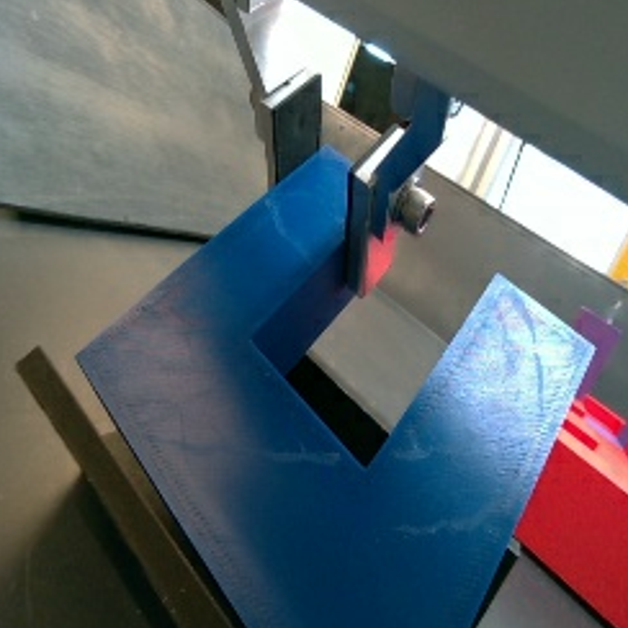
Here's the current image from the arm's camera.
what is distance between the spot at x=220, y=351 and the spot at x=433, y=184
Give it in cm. About 50.5 cm.
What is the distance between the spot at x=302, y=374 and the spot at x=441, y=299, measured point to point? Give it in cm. 42.5 cm
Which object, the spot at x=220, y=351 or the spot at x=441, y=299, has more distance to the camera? I think the spot at x=441, y=299.
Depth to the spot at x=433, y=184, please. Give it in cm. About 55.2 cm from the camera.
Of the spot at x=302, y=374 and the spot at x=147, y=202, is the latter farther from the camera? Yes.
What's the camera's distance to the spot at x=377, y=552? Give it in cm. It's about 8.3 cm away.
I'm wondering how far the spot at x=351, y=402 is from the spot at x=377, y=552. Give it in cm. Around 6.1 cm, point to point.
